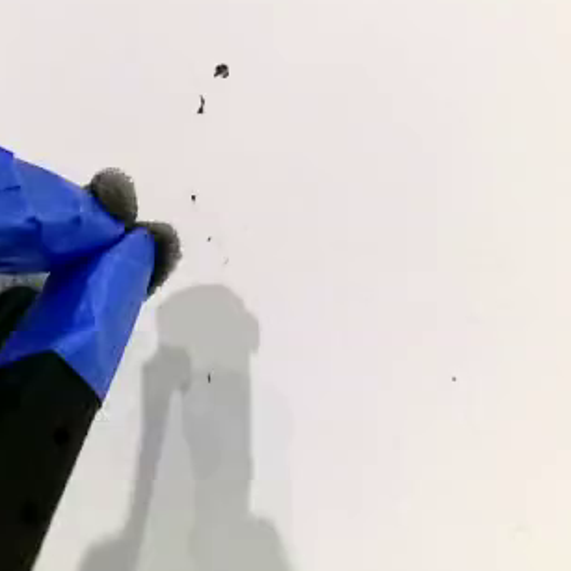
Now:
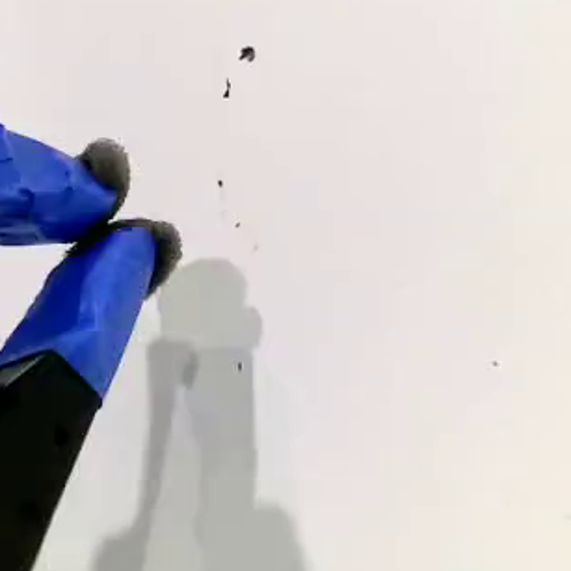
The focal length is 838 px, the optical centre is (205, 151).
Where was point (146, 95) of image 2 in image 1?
[124, 114]
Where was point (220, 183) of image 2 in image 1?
[193, 197]
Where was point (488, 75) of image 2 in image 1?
[450, 90]
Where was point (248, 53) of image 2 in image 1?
[222, 70]
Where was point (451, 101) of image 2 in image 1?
[416, 115]
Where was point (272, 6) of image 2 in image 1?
[244, 26]
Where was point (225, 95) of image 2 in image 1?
[199, 111]
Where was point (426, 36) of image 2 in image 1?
[392, 53]
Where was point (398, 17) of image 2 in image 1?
[365, 36]
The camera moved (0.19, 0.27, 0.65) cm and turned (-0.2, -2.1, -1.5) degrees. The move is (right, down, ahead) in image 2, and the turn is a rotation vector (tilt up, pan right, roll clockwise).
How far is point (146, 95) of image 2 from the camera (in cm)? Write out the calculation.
Same point in image 1: (124, 114)
Lens distortion: small
With the camera's turn undone = (124, 114) rotated by (0.2, 2.1, 1.5) degrees = (156, 109)
Shift in y = 109 - 95 = 14 px
Pixels from centre = 109 - 151 = -42 px
Depth = (focal length * move down - pixels from centre * move ahead) / shift = (838 * 0.27 - (-42) * 0.65) / 14 = (226.26 - (-27.3)) / 14 = 253.56 / 14 = 18.1 cm
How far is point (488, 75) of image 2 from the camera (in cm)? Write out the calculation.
Same point in image 1: (450, 90)
Lens distortion: small
With the camera's turn undone = (450, 90) rotated by (0.2, 2.1, 1.5) degrees = (485, 93)
Shift in y = 93 - 75 = 18 px
Pixels from centre = 93 - 151 = -58 px
Depth = (focal length * move down - pixels from centre * move ahead) / shift = (838 * 0.27 - (-58) * 0.65) / 18 = (226.26 - (-37.7)) / 18 = 263.96 / 18 = 14.7 cm
